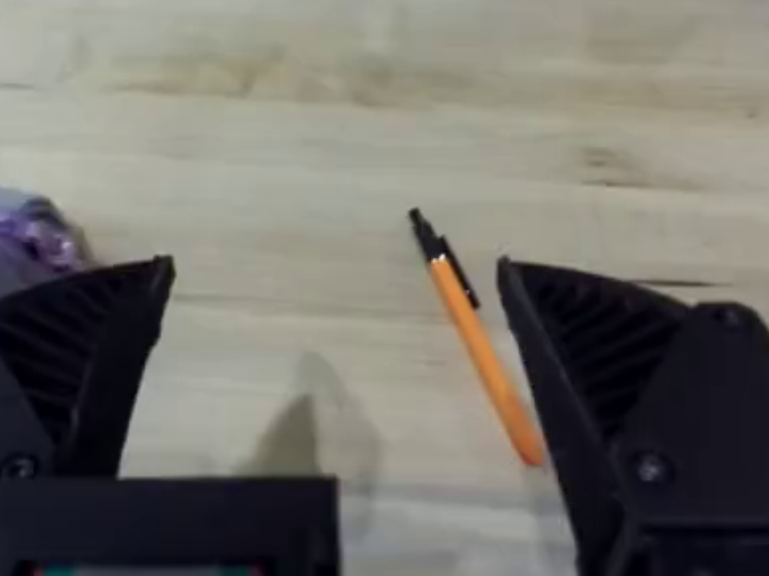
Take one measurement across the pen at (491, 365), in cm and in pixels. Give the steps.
Physical size ~ 14.4 cm
Endpoints: (415, 210), (539, 463)
Apparent size = sqrt((539 - 415)**2 + (463 - 210)**2) = 282 px
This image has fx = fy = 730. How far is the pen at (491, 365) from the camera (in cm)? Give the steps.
Depth = focal length * physical size / apparent size = 730 * 14.4 / 282 = 37.3 cm
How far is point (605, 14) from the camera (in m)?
0.480
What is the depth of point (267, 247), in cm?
40.6
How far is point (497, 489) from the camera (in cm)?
34.7
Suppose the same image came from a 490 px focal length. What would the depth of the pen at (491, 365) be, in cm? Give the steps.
Depth = focal length * physical size / apparent size = 490 * 14.4 / 282 = 25.0 cm
